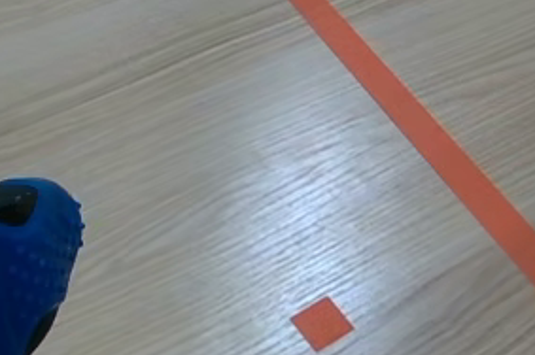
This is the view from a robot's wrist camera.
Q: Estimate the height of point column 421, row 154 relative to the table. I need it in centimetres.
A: Around 0.0 centimetres
